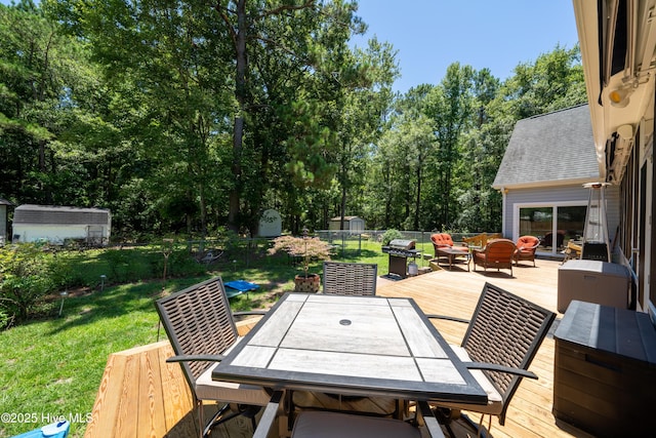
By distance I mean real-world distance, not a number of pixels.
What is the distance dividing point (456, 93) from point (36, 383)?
29.0 metres

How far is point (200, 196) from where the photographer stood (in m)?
10.0

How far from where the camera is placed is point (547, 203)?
9.31 metres

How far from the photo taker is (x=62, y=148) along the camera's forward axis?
1471cm

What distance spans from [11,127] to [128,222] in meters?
11.4

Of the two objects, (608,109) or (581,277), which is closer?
(608,109)

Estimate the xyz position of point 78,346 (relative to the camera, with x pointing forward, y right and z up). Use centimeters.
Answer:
(368, -353, -180)

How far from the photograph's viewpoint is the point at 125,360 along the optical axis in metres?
2.59

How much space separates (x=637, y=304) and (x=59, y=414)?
7.10 meters

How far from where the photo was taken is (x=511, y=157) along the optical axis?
36.4 ft

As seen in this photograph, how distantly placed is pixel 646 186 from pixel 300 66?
11.8m

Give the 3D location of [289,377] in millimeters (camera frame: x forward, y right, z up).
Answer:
(1176, -174, -718)

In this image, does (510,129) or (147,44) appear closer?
(147,44)

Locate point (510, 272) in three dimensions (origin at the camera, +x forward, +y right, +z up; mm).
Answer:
(6633, 4666, -1359)

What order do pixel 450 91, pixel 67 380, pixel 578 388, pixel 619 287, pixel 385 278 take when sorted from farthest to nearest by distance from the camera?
pixel 450 91 > pixel 385 278 > pixel 619 287 > pixel 67 380 > pixel 578 388

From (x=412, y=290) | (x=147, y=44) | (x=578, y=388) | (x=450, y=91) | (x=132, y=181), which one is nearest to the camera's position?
(x=578, y=388)

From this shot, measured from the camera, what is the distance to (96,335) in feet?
13.2

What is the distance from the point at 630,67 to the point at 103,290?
9.31 m

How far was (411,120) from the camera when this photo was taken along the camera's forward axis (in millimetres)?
23656

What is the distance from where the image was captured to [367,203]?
29.0 metres

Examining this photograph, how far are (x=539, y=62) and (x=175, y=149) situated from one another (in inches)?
907

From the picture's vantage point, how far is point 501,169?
36.3ft

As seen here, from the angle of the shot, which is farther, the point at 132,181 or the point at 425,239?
the point at 132,181
